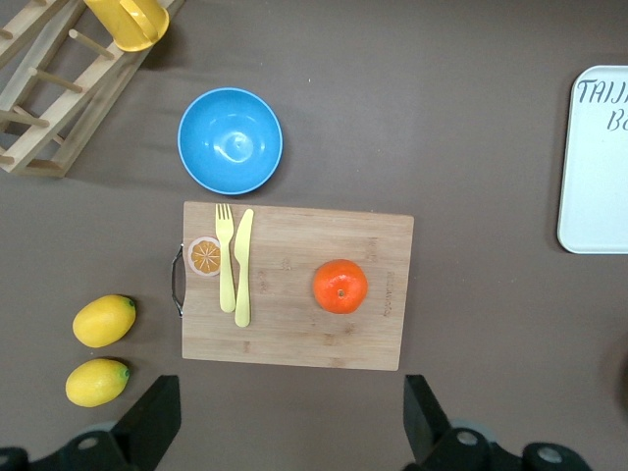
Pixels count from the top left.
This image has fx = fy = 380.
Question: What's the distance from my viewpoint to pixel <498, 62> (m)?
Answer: Roughly 0.527 m

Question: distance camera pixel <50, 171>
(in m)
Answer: Roughly 0.508 m

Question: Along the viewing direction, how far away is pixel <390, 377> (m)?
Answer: Roughly 0.590 m

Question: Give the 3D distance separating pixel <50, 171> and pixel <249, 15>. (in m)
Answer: Roughly 0.342 m

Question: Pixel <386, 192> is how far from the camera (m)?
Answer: Roughly 0.551 m

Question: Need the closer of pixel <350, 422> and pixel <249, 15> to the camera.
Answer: Pixel <249, 15>

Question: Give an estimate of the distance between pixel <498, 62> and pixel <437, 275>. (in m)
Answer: Roughly 0.313 m

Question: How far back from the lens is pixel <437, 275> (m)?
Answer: Roughly 0.569 m

